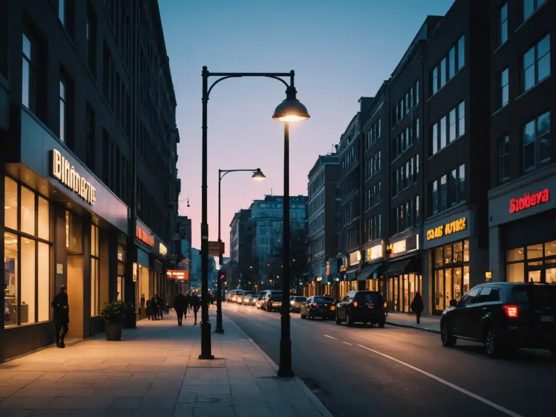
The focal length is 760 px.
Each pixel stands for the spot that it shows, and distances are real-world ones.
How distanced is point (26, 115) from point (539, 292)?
13.1 metres

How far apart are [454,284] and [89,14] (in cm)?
2676

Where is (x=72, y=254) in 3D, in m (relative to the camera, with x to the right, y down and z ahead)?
(-7.43, 1.66, 27.24)

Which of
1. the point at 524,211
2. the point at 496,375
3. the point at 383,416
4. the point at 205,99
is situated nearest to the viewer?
the point at 383,416

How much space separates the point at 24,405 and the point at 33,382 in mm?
2716

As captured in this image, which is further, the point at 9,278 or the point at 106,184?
the point at 106,184

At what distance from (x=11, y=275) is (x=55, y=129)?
16.3 ft

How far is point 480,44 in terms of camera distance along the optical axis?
1655 inches

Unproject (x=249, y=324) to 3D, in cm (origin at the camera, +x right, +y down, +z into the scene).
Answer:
(-158, 637, 4157)

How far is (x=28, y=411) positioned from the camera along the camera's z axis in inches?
409

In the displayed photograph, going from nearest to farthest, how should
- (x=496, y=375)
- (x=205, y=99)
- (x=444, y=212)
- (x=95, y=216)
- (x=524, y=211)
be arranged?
1. (x=496, y=375)
2. (x=205, y=99)
3. (x=95, y=216)
4. (x=524, y=211)
5. (x=444, y=212)

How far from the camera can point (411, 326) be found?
122ft

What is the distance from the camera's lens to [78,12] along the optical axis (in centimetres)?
2548

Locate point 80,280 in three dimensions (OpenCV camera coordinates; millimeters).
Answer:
(-7142, 2596, 27280)

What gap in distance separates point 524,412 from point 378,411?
2.05 metres

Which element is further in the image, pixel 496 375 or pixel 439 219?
pixel 439 219

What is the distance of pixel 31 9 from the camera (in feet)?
61.4

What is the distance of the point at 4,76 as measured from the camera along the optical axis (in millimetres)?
16136

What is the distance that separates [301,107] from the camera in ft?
49.2

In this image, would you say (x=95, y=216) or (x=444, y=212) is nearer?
(x=95, y=216)

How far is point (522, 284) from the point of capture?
761 inches

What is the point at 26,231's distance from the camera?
65.2ft

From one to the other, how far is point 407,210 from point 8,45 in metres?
43.5
